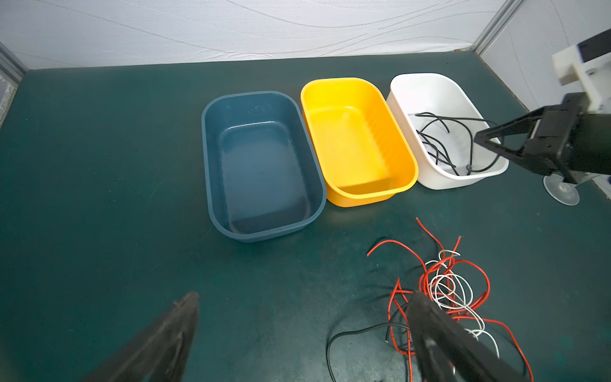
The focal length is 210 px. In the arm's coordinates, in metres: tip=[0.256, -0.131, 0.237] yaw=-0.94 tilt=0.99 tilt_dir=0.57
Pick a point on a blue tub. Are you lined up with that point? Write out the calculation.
Blue tub: pixel (266, 190)
Spot straight below the gripper: (281, 313)
Offset right in the picture ~ -0.033 m
Offset up in the picture ~ 0.173 m
Picture right, in the arm's axes = (cos(yaw), sin(yaw)) = (cos(-0.94), sin(-0.94)) = (0.590, -0.808)
Picture up, in the arm's axes = (-sin(yaw), cos(yaw)) = (0.808, 0.590)
Move = offset right * picture right + offset up * picture up = -0.033 * (0.590, -0.808) + 0.173 * (0.808, 0.590) = (0.120, 0.129) m
Goal = tip + move = (0.256, -0.131) + (0.120, 0.129) = (0.376, -0.002) m
Length of the move = sqrt(0.120**2 + 0.129**2) = 0.176 m
Lined up (within 0.02 m)? 0.176 >= 0.02, so no
